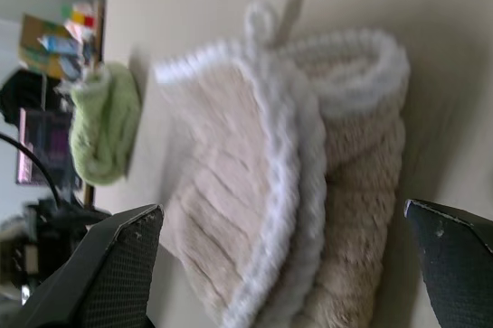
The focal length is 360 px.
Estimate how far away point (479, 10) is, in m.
0.104
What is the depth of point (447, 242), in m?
0.080
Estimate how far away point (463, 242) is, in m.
0.074
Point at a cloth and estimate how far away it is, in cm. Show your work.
Pixel: (107, 100)
Edge pixels: (104, 185), (106, 63)
Span in the image = √((106 − 104)² + (185 − 63)²) = 122 px
Real span ≈ 14.8 cm
Depth = focal length × real span / span in the image = 360 × 14.8 / 122 = 43.7 cm
